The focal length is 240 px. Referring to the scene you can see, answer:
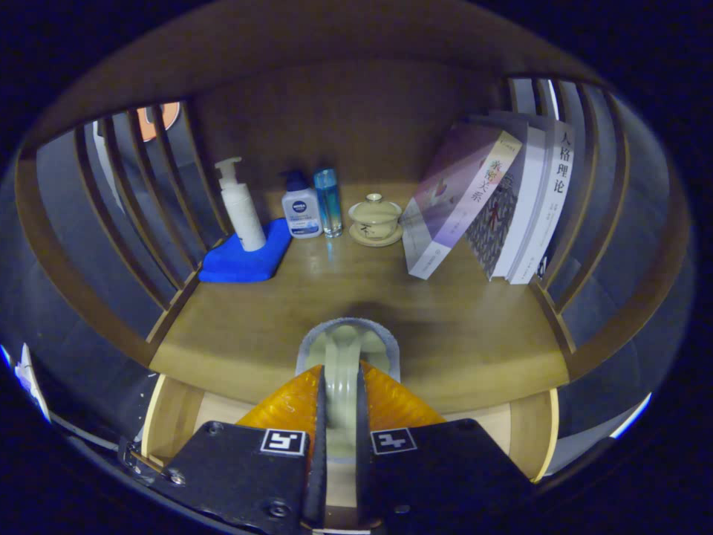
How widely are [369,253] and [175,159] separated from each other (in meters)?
0.360

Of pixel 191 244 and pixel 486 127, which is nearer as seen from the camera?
pixel 486 127

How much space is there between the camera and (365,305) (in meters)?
0.281

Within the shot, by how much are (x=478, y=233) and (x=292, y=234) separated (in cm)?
30.8

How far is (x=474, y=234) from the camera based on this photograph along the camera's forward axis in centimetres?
34.8

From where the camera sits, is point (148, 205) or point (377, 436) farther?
point (148, 205)

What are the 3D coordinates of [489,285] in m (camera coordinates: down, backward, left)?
(0.027, -0.289, -0.181)

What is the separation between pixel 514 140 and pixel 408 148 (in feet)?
0.605

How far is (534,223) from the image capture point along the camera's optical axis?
8.68 inches

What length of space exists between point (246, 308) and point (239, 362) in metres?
0.089

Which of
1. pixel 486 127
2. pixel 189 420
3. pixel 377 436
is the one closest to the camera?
pixel 377 436

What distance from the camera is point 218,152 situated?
0.314 meters

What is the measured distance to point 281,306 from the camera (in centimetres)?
28.6

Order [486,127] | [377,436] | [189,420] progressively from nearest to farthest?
[377,436] → [486,127] → [189,420]

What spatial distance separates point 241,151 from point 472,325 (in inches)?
17.47

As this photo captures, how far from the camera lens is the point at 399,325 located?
0.831 ft

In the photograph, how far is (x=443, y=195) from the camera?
0.274 m

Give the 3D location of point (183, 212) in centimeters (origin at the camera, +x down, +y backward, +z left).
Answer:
(-10.1, -29.4, 27.1)

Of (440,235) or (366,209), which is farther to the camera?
(366,209)

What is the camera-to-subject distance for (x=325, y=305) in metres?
0.284

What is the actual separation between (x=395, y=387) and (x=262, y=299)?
9.38 inches

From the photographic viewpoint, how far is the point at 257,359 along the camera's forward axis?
0.223m

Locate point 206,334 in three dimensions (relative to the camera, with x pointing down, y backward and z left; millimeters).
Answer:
(97, -249, 188)
